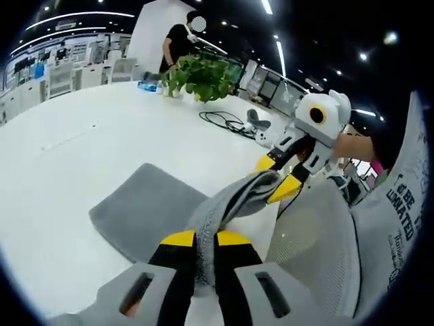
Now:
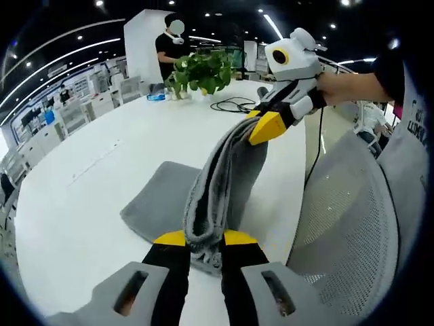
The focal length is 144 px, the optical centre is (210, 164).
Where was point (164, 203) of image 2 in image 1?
[140, 211]
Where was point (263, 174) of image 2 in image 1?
hidden
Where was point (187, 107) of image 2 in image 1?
[176, 108]
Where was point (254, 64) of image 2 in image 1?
[248, 82]
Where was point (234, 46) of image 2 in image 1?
[236, 61]
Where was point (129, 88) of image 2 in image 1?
[122, 68]
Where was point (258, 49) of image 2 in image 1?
[256, 70]
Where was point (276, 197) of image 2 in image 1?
[252, 225]
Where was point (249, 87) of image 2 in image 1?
[239, 106]
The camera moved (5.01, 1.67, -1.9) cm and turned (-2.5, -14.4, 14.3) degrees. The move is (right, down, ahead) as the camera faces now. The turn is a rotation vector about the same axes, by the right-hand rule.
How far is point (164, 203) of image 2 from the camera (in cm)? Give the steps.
In image 1: (140, 211)
Lens distortion: too large to triangulate
Estimated depth ≈ 26.6 cm
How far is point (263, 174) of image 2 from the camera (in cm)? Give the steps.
In image 1: hidden, so can't triangulate
Estimated depth ≈ 32.6 cm
